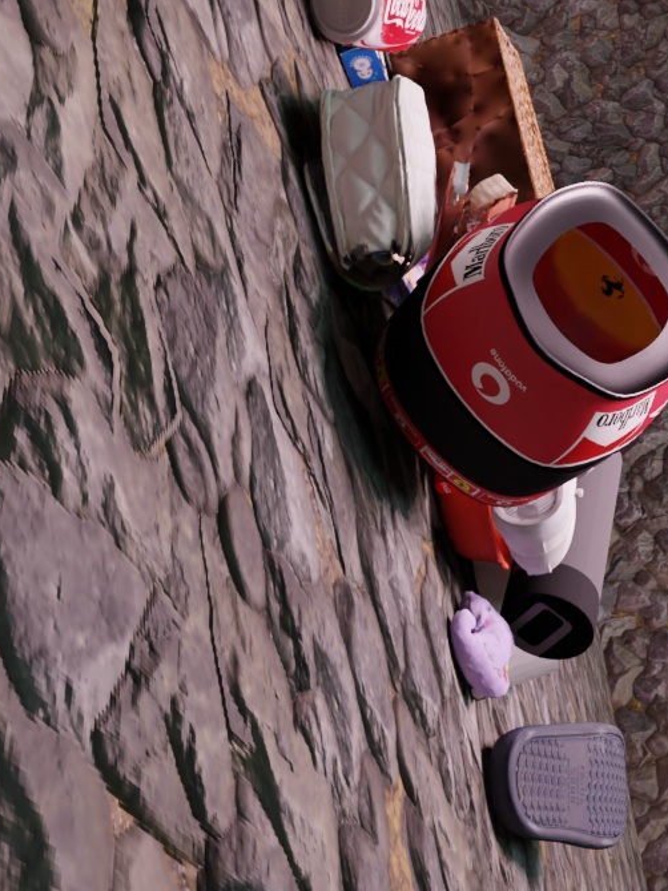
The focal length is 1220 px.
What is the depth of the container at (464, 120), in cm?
111.4
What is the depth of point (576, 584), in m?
1.082
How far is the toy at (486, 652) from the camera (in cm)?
98.6
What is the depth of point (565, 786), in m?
1.035
